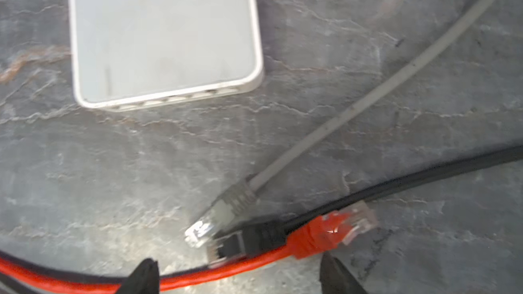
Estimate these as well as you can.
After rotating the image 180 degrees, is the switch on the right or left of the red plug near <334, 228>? Right.
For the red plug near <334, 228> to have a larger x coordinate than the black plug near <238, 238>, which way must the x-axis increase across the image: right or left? Right.
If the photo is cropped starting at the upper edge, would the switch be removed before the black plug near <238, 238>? Yes.
